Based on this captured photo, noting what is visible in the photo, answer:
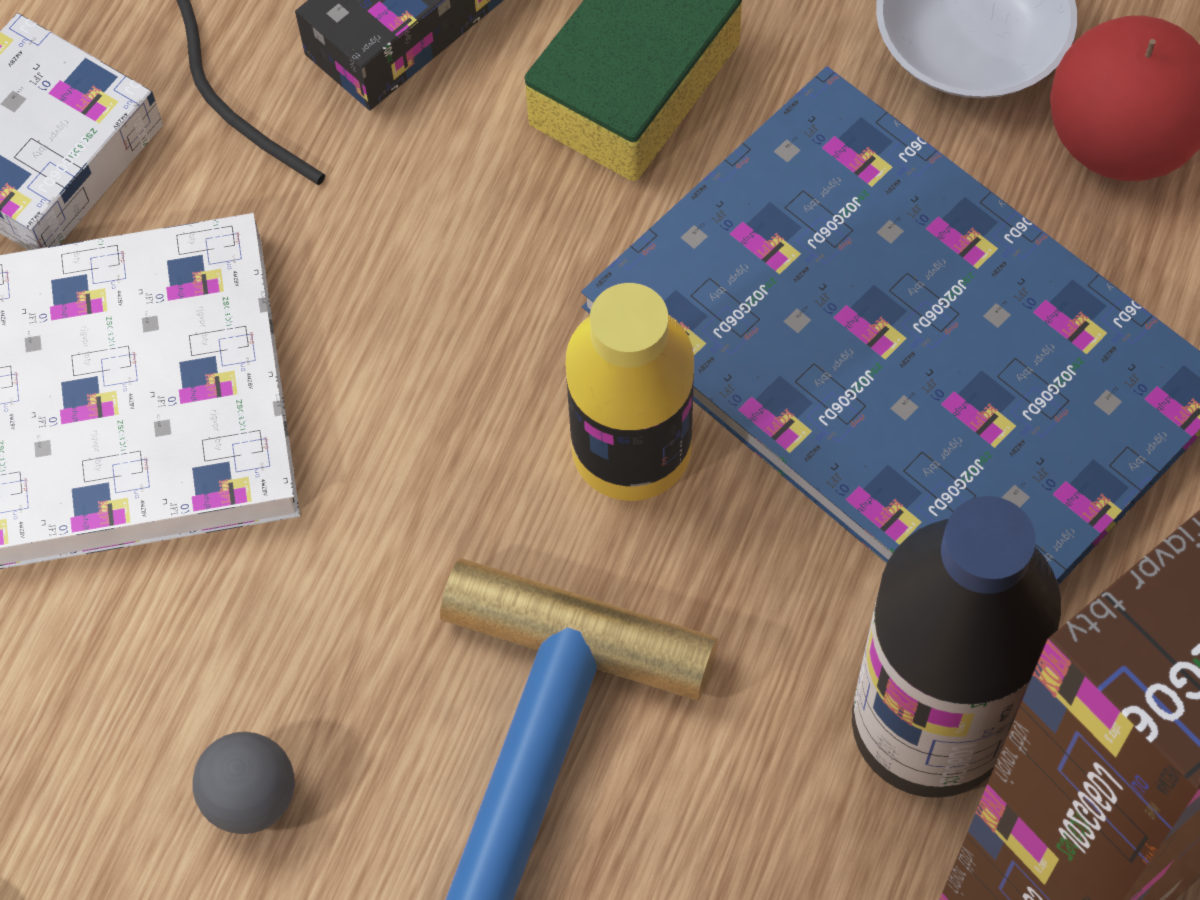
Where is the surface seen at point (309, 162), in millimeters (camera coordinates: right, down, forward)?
(-131, -130, 1092)

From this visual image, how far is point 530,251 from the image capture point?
1.070 meters

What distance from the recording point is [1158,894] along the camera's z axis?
0.848m

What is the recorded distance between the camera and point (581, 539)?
3.317ft

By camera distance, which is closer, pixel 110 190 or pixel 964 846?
pixel 964 846

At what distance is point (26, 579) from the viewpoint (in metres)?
1.008

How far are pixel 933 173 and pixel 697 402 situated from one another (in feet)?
0.491

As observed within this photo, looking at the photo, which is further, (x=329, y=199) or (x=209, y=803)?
(x=329, y=199)

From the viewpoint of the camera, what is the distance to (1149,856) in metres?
0.709

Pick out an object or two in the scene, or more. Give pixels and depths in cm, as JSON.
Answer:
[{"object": "hammer", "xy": [552, 700], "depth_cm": 95.4}, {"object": "bottle", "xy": [630, 394], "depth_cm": 93.9}]

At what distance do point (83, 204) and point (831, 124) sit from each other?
0.335 metres

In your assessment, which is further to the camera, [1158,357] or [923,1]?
[923,1]

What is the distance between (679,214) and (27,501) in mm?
305

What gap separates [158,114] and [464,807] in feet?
1.158

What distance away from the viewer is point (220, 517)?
1008mm

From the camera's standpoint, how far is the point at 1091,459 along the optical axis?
1.006 metres

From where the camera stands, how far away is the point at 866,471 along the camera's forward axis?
3.299 ft

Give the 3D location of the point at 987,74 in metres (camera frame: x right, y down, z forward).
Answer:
(0.176, -0.171, 1.100)
